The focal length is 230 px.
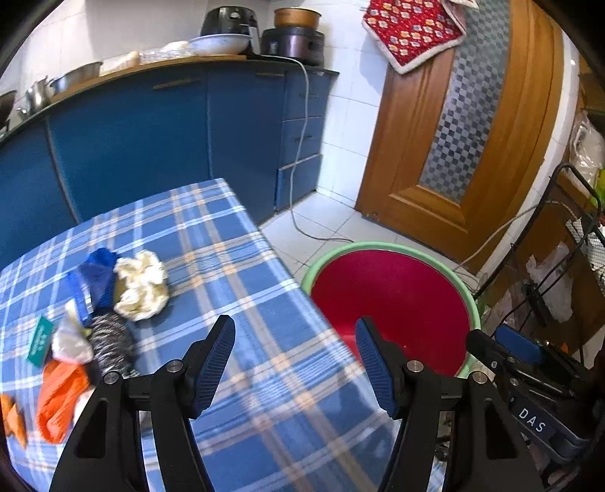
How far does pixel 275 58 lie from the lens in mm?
734

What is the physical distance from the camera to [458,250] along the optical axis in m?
1.08

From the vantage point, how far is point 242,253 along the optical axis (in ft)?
0.88

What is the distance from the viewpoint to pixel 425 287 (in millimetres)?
340

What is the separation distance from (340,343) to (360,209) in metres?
1.25

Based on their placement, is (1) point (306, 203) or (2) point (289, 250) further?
(1) point (306, 203)

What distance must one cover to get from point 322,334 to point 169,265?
0.19 meters

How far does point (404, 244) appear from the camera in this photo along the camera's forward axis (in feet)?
3.96

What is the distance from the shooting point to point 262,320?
8.21 inches

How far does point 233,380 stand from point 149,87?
25.85 inches

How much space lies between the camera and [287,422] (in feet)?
0.47

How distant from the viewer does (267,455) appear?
12.4 cm

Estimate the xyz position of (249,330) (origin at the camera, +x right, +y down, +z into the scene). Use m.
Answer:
(-0.043, 0.065, 0.200)

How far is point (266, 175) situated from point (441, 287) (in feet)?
2.92

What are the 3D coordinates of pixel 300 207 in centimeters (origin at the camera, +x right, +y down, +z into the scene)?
(1.7, -29.4, 133.9)

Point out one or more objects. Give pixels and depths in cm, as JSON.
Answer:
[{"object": "blue plaid table", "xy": [235, 273], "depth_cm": 24.5}, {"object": "wooden door", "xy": [469, 133], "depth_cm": 73.4}]

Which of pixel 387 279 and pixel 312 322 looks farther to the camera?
pixel 387 279

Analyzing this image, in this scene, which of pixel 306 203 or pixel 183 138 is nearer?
pixel 183 138
